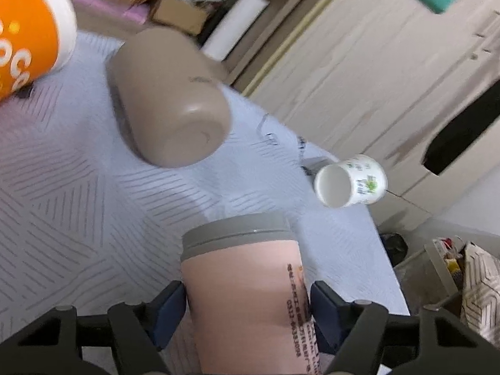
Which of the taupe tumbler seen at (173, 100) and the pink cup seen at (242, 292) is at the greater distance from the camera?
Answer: The taupe tumbler.
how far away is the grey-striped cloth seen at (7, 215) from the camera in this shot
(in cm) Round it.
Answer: 14 centimetres.
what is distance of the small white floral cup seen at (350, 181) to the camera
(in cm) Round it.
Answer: 35 centimetres.
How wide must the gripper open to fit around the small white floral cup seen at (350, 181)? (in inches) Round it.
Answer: 2 inches.
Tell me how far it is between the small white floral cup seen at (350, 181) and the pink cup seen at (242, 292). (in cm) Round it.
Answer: 27 centimetres.
